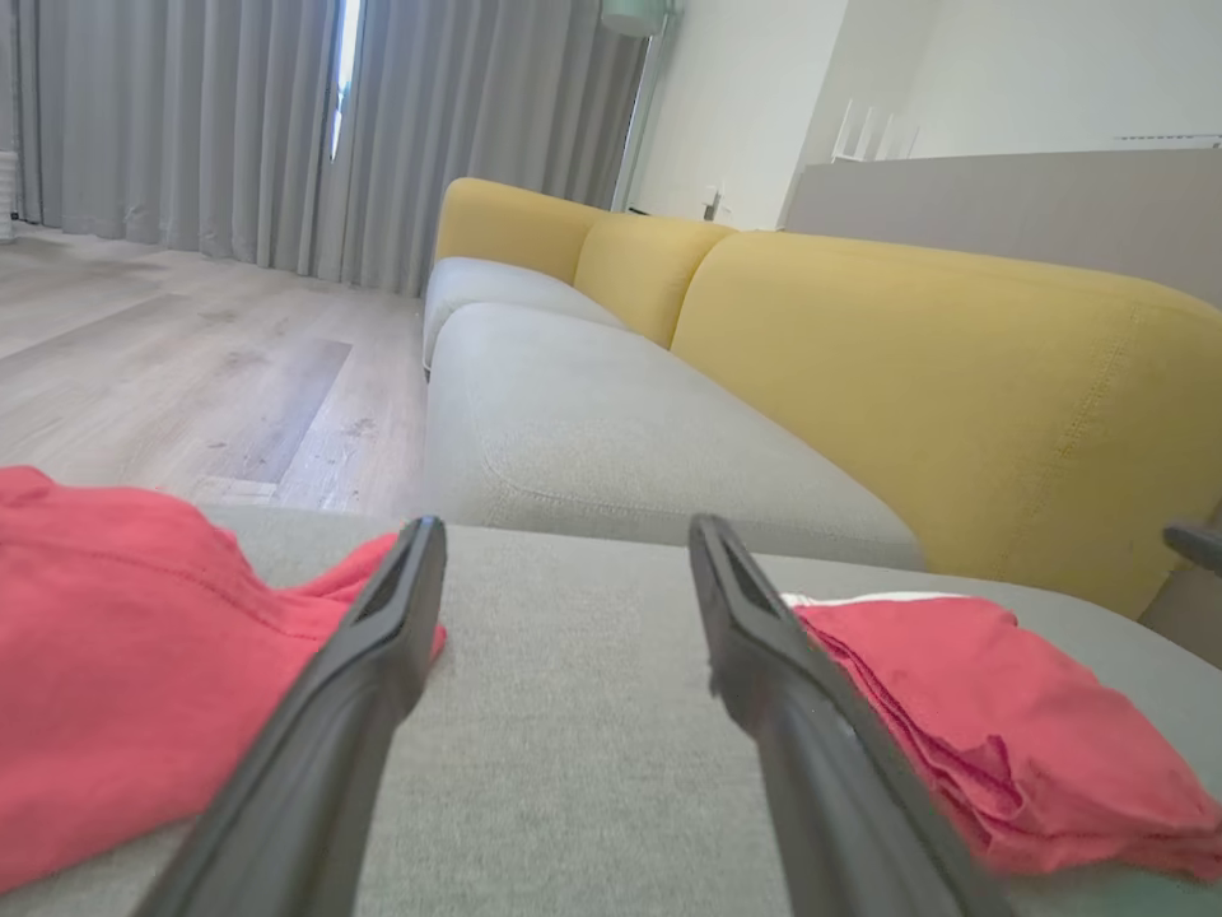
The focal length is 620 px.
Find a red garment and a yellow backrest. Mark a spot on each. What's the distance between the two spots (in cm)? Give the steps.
Red garment: pixel (45, 734), depth ≈ 16.7 cm
Yellow backrest: pixel (1029, 396), depth ≈ 68.8 cm
Offset across the image ≈ 69.0 cm
Depth offset = 68.8 - 16.7 = 52.1 cm
Distance = √(offset across the image² + depth offset²) = √(69.0² + 52.1²) = 86.5 cm
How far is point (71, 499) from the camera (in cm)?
21.0
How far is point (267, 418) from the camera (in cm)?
144.2
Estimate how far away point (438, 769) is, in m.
0.221
